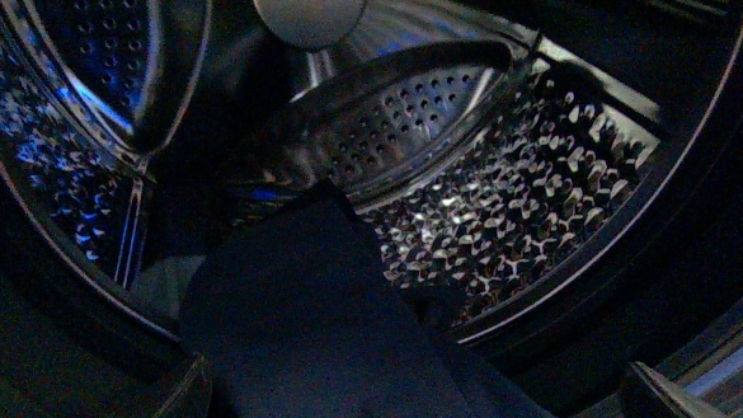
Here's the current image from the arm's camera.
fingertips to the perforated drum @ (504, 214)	0.429 metres
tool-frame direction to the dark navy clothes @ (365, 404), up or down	down
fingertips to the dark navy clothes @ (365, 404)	0.160 metres
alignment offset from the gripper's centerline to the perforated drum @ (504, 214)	0.130 metres right, then 0.125 metres down
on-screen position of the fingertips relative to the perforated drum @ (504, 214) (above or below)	below
